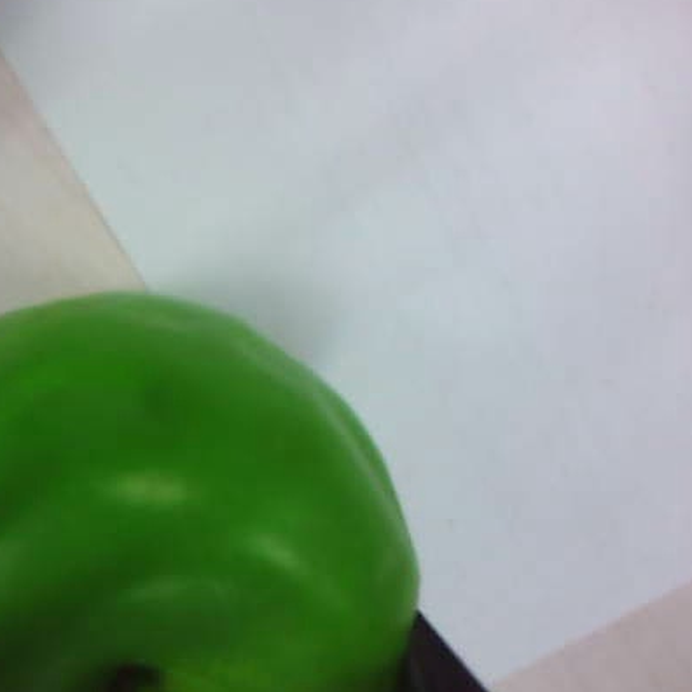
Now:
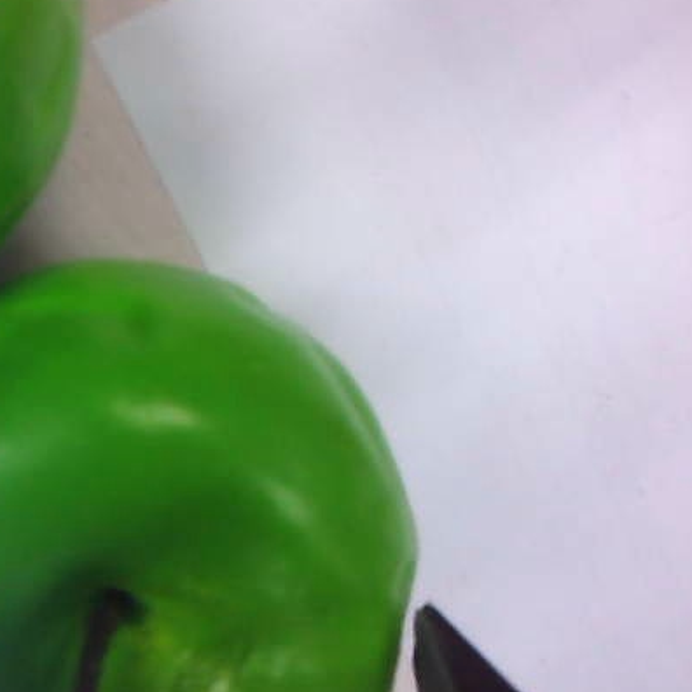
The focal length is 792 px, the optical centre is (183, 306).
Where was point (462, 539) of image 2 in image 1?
[336, 371]
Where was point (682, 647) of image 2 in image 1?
[580, 478]
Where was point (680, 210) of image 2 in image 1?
out of view
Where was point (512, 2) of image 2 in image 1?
out of view
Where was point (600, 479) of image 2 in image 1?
[483, 299]
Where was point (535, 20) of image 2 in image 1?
out of view
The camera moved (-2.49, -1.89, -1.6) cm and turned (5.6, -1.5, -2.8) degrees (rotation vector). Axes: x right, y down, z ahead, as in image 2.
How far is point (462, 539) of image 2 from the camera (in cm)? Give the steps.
Match in image 1: (336, 371)
Lens distortion: small
With the camera's turn undone = (336, 371) rotated by (-5.6, 1.5, 2.8) degrees = (354, 458)
Disparity in x = 354 - 462 = -108 px
Pixels from centre = 354 - 183 = 171 px
Depth = (focal length * move right - pixels from centre * move ahead) / disparity = (792 * (-2.49) - 171 * (-1.6)) / (-108) = (-1972.08 - (-273.6)) / (-108) = -1698.48 / (-108) = 15.7 cm
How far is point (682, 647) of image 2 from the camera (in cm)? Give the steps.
Match in image 1: (580, 478)
Lens distortion: small
With the camera's turn undone = (580, 478) rotated by (-5.6, 1.5, 2.8) degrees = (607, 585)
Disparity in x = 607 - 682 = -75 px
Pixels from centre = 607 - 183 = 424 px
Depth = (focal length * move right - pixels from centre * move ahead) / disparity = (792 * (-2.49) - 424 * (-1.6)) / (-75) = (-1972.08 - (-678.4)) / (-75) = -1293.68 / (-75) = 17.2 cm
